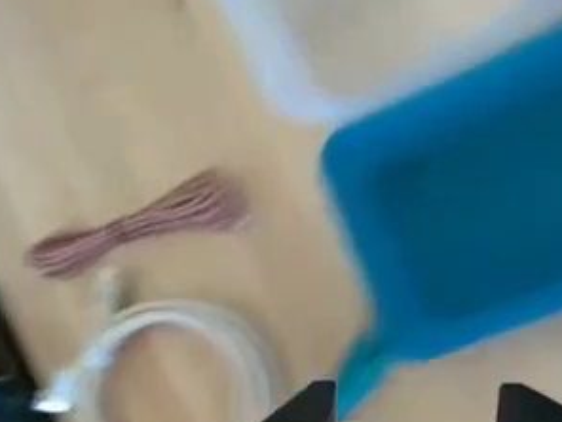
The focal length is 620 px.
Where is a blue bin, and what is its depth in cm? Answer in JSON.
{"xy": [543, 181], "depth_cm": 35.6}
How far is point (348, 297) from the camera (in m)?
0.389
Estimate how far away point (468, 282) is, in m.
0.368
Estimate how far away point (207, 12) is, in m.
0.402
